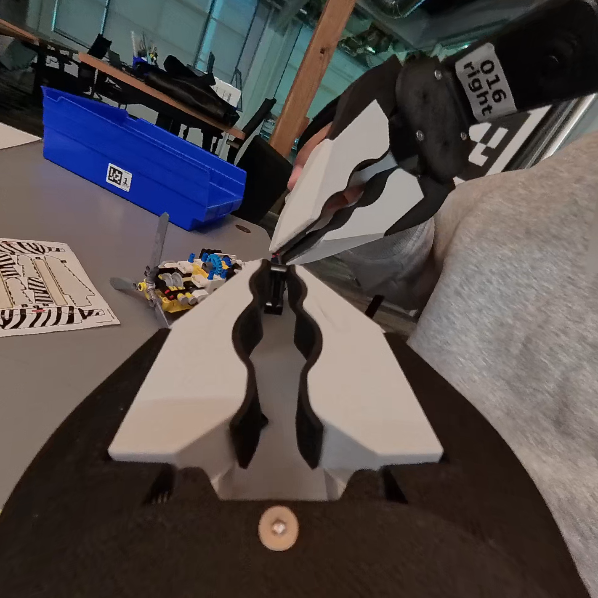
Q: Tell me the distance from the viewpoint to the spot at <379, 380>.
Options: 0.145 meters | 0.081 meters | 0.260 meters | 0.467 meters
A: 0.081 meters
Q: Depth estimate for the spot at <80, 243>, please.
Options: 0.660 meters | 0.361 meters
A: 0.361 meters
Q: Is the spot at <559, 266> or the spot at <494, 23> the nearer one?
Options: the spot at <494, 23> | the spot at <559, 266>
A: the spot at <559, 266>
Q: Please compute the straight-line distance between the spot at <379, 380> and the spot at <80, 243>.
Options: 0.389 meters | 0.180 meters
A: 0.389 meters
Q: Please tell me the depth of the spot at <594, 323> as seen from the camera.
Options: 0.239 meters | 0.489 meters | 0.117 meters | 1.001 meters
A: 0.239 meters
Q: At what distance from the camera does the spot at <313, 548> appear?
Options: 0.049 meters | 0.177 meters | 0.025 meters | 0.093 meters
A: 0.049 meters
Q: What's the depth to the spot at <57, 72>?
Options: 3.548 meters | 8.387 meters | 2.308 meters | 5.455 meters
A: 3.548 meters
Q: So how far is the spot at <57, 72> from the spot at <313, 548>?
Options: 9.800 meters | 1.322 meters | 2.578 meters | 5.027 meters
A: 5.027 meters
